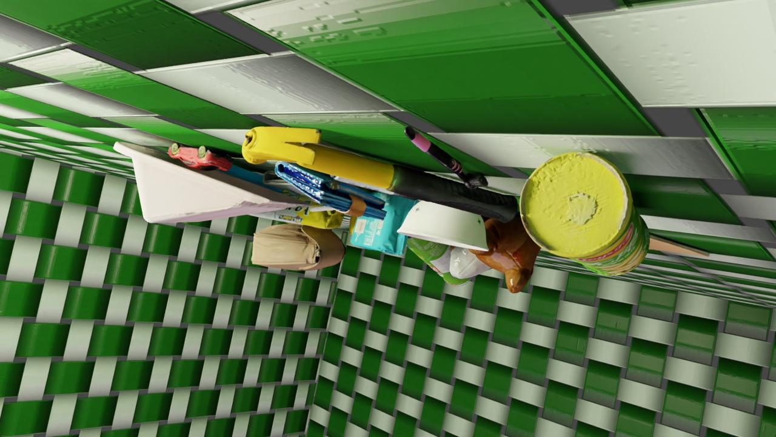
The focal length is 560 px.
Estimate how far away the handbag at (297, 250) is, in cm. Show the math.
Edges: (252, 242), (344, 254)
True size across the view ≈ 18.5 cm
Size in pixels = √((344 − 252)² + (254 − 242)²) = 93 px
Depth = focal length × true size ÷ size in pixels = 560 × 18.5 ÷ 93 = 111.4 cm
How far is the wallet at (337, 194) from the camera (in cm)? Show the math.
Edges: (274, 168), (385, 215)
True size across the view ≈ 16.2 cm
Size in pixels = √((385 − 274)² + (215 − 168)²) = 121 px
Depth = focal length × true size ÷ size in pixels = 560 × 16.2 ÷ 121 = 75.0 cm
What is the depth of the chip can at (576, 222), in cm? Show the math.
Edges: (521, 218), (643, 219)
True size across the view ≈ 10.1 cm
Size in pixels = √((643 − 521)² + (219 − 218)²) = 122 px
Depth = focal length × true size ÷ size in pixels = 560 × 10.1 ÷ 122 = 46.4 cm
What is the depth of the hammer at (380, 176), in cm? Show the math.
Edges: (245, 136), (515, 201)
True size across the view ≈ 28.6 cm
Size in pixels = √((515 − 245)² + (201 − 136)²) = 278 px
Depth = focal length × true size ÷ size in pixels = 560 × 28.6 ÷ 278 = 57.6 cm
